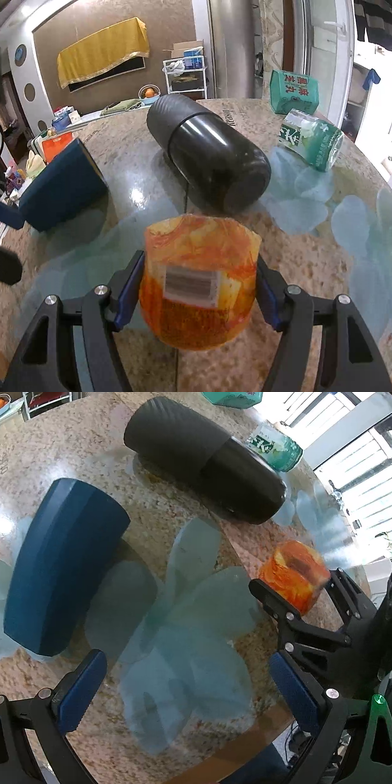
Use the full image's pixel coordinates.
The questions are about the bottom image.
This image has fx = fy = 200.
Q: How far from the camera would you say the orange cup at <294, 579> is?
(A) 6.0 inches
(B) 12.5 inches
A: (A) 6.0 inches
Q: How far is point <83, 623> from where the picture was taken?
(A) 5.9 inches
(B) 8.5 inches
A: (A) 5.9 inches
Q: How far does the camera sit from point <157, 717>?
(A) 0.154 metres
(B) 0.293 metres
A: (A) 0.154 metres
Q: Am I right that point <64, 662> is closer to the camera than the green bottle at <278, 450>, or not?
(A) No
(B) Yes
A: (B) Yes
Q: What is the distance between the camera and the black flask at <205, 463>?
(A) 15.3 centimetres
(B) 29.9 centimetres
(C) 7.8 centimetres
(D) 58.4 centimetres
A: (A) 15.3 centimetres
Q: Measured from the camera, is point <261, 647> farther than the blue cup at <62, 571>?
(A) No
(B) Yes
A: (B) Yes
